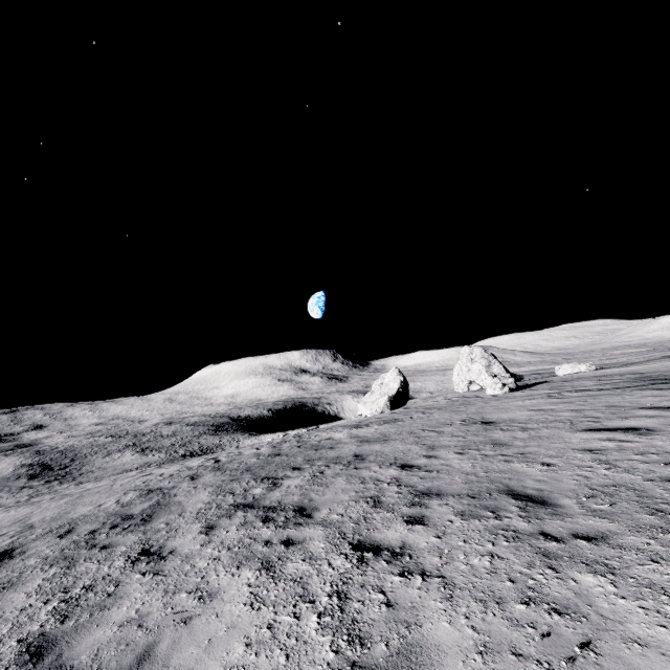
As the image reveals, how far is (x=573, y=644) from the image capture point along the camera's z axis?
9.09 ft

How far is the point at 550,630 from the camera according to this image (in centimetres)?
293

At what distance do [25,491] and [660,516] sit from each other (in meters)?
72.9

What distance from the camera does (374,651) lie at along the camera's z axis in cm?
302

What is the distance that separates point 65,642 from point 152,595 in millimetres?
947

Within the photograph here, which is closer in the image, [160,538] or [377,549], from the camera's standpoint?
[377,549]

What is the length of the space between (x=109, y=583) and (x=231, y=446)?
77593 millimetres

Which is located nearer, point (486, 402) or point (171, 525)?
point (171, 525)

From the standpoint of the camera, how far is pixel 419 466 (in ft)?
27.7

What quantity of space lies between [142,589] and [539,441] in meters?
9.20

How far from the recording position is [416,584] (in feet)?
12.5

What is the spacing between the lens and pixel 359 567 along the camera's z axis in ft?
14.3

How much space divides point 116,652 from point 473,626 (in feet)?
12.4

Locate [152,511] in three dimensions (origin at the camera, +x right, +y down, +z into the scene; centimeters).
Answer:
(-472, 456, 866)

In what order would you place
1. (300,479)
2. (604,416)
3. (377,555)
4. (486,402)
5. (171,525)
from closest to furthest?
(377,555) → (171,525) → (300,479) → (604,416) → (486,402)

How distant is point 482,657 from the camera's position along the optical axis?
2770 mm

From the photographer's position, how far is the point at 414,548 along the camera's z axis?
15.0ft

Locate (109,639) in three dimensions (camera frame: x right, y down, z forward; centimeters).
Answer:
(-261, 352, 388)

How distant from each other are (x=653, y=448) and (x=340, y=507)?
21.2 ft

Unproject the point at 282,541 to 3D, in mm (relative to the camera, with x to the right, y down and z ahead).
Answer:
(-871, 3407, 5520)

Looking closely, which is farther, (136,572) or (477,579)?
(136,572)

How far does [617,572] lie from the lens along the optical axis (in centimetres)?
349

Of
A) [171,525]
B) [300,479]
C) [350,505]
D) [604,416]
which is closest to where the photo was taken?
[350,505]
